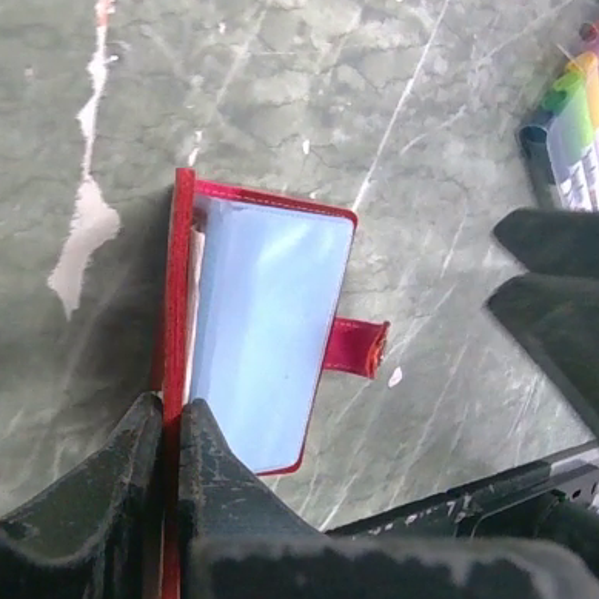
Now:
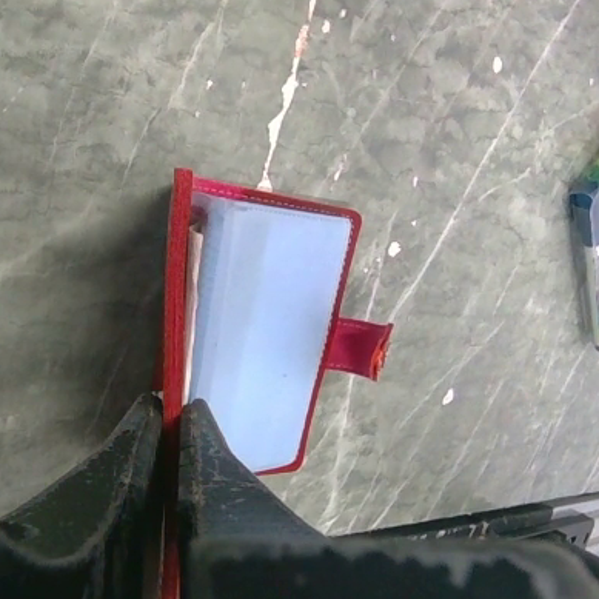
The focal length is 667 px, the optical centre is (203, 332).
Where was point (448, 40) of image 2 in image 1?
out of view
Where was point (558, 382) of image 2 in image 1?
hidden
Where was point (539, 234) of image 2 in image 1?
[489, 179]
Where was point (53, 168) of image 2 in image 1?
out of view
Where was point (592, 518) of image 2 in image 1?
[598, 466]
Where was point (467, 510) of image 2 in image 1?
[442, 487]
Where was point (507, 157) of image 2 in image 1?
[430, 99]
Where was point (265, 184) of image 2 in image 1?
[89, 185]
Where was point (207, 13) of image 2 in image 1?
out of view
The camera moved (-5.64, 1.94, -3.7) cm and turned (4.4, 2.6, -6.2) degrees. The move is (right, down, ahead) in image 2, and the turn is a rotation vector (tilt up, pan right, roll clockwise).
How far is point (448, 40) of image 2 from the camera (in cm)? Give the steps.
Match in image 1: out of view, so can't triangulate
Depth by eye ≈ 26.0 cm
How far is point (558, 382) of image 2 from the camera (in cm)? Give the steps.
Match in image 1: hidden, so can't triangulate
Depth by eye ≈ 43.7 cm
